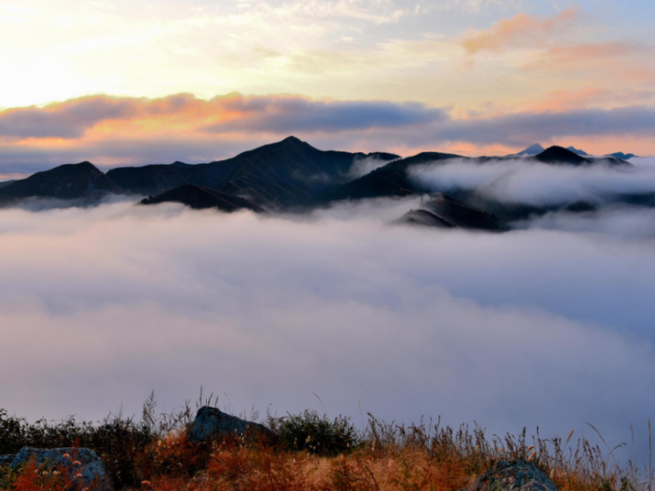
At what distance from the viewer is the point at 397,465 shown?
7597 mm

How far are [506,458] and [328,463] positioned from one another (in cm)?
301

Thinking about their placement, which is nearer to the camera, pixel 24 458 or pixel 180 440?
pixel 24 458

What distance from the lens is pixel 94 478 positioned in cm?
756

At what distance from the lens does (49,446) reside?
38.1ft

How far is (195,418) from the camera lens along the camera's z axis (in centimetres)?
1161

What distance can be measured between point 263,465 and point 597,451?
5354 mm

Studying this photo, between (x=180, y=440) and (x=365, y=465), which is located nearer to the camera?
(x=365, y=465)

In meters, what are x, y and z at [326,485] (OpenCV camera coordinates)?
(-0.01, 3.32, 6.70)

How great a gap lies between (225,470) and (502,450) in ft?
15.6

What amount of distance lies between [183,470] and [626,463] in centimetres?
758

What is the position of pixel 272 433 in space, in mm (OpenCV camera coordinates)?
(-1283, 4466, 11544)

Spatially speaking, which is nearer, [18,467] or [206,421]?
[18,467]

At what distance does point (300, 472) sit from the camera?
7314mm

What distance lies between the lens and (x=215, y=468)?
8479 mm

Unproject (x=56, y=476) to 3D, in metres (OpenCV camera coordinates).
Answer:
(-3.81, 3.28, 7.04)

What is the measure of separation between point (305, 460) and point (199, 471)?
2015mm

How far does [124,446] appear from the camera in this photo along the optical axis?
9.38 meters

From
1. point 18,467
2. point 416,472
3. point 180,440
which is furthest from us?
point 180,440

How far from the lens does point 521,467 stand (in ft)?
19.0

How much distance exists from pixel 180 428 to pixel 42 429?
152 inches

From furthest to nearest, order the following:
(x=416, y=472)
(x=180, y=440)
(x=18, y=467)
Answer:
(x=180, y=440) > (x=18, y=467) > (x=416, y=472)

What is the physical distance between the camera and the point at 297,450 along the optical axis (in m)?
10.5
